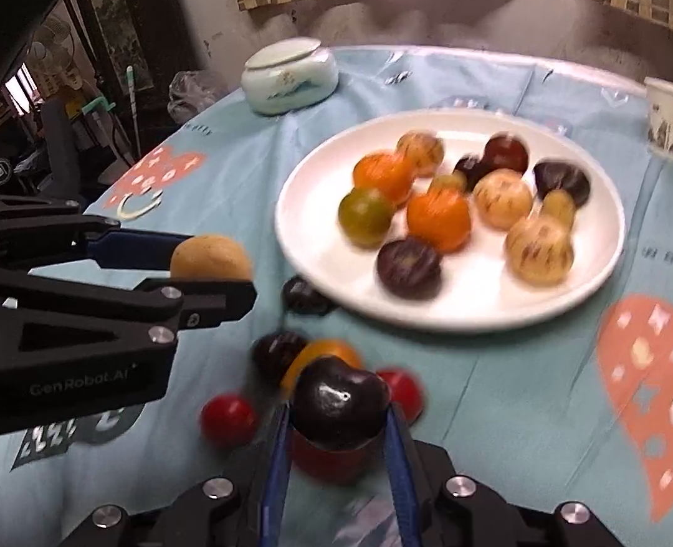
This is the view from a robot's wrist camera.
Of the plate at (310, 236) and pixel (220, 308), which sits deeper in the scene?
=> The plate at (310, 236) sits farther back.
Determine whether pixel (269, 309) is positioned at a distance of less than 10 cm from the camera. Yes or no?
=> No.
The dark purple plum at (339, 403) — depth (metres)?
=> Somewhere near 0.109 m.
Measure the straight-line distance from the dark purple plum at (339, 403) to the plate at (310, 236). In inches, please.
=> About 7.2 in, straight-line.
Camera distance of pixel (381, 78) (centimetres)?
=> I'd say 51.9 cm.
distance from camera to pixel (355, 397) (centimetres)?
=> Maybe 11.0 cm.
